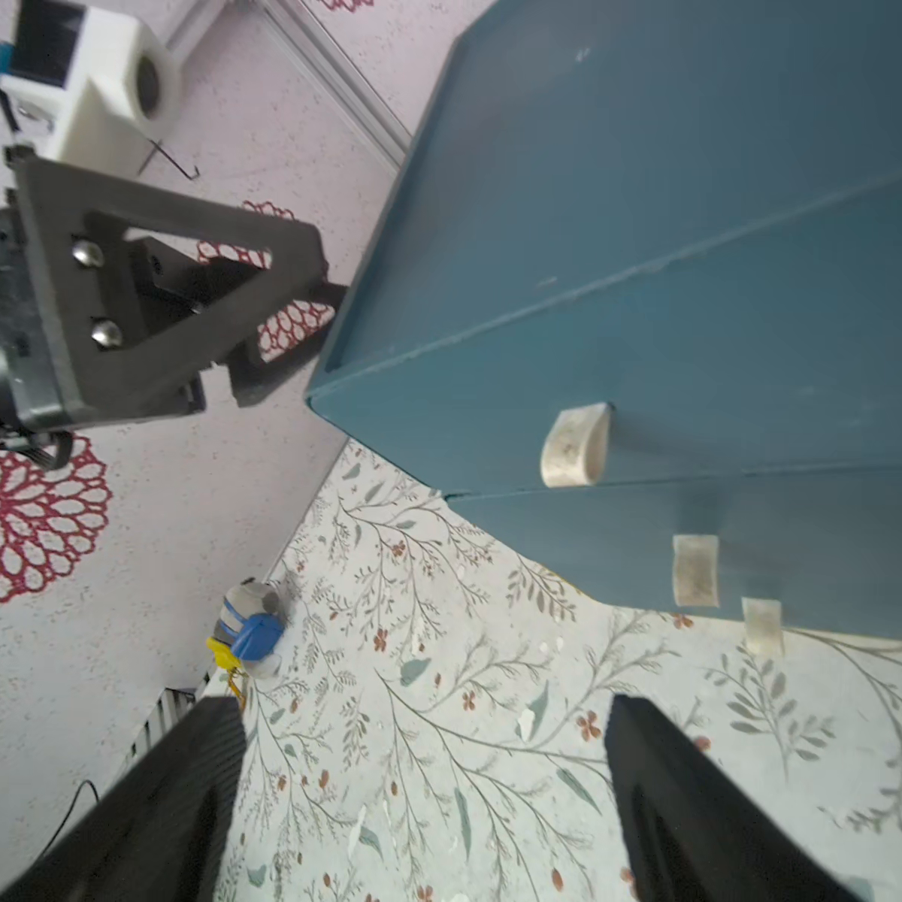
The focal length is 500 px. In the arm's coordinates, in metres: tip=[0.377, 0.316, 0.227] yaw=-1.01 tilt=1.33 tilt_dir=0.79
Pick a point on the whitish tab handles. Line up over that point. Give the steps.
Whitish tab handles: pixel (576, 444)
Spot straight below the gripper: (770, 865)
Gap right in the image ≈ 0.037 m (measured parallel to the ground, though from here the point appears left of the landing spot)
Gap up in the image ≈ 0.057 m
Image right, in the arm's axes = (cos(yaw), sin(yaw)) = (cos(-1.01), sin(-1.01)) = (0.532, -0.847)
Image up, in the arm's axes = (-sin(yaw), cos(yaw)) = (0.847, 0.532)
Move = gap right × image right + gap up × image up = 0.037 × (0.532, -0.847) + 0.057 × (0.847, 0.532) = (0.068, -0.001) m
Target = tip + move = (0.377, 0.316) + (0.068, -0.001) = (0.445, 0.315) m
Distance to move = √(0.068² + (-0.001)²) = 0.068 m
Lined up before the move (within 0.02 m)? 0.068 ≥ 0.02, so no
